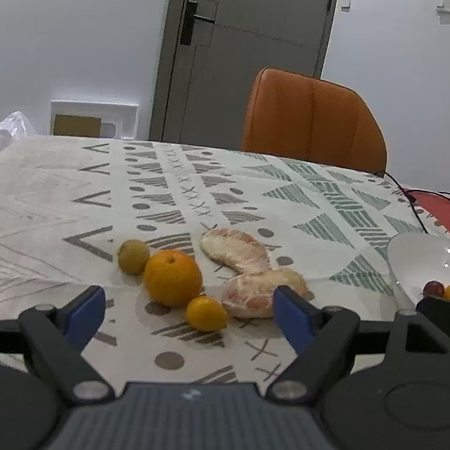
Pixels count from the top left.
Q1. Sorting items by how far they are from the camera, closest first, does the brownish-green round fruit at (x=134, y=256) come after the orange chair at (x=313, y=118)?
A1. no

Q2. Assuming they are the same real size, which would fill more of this camera's frame, the brownish-green round fruit at (x=134, y=256) or the orange chair at (x=313, y=118)?
A2. the brownish-green round fruit

Q3. Sorting by position in the frame with the lowest in the image listed first, which of the brownish-green round fruit at (x=134, y=256) or the orange chair at (x=313, y=118) comes first?
A3. the brownish-green round fruit

Q4. Suppose I rotate this shot 90° clockwise to make it portrait. Will the small yellow citrus at (x=206, y=313) sit higher or lower in the frame than the brownish-green round fruit at (x=134, y=256)?
A4. lower

Q5. If fog creeps into the image from the bottom edge, which of the orange chair at (x=313, y=118) or the brownish-green round fruit at (x=134, y=256) is swallowed first?
A5. the brownish-green round fruit

Q6. From the camera's view, does putting your hand on the left side of the orange chair at (x=313, y=118) and pushing move the orange chair at (x=313, y=118) toward the small yellow citrus at (x=206, y=313)?
A6. no

